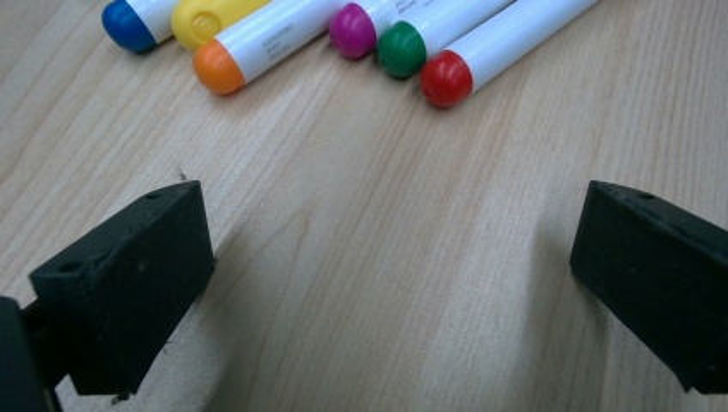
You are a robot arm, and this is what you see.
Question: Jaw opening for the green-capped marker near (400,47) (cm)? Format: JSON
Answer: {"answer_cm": 1.3}

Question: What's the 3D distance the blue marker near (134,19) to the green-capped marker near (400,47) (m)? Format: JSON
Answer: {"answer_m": 0.079}

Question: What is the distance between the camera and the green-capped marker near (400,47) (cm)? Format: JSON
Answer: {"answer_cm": 10.6}

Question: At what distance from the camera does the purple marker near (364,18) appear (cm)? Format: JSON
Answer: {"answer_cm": 10.9}

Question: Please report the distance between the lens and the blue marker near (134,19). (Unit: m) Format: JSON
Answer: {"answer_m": 0.110}

